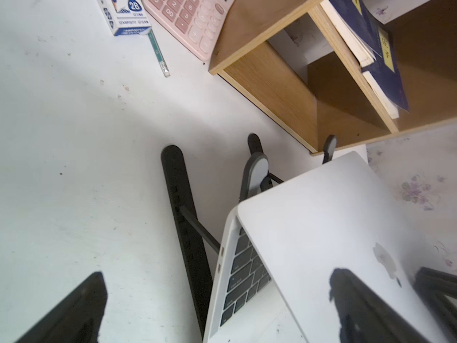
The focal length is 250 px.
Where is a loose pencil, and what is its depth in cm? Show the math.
Location: (158, 54)
Opposite edges: (149, 31), (168, 76)
Size in the image = sqrt((168 - 149)^2 + (76 - 31)^2) = 49 px
Actual size: about 6.1 cm
Depth = focal length * actual size / size in the image = 250 * 6.1 / 49 = 31.1 cm
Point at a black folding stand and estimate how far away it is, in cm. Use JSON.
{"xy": [179, 199], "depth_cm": 28.8}
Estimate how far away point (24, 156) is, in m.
0.204
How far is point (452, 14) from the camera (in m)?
0.450
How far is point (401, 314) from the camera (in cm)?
20.7
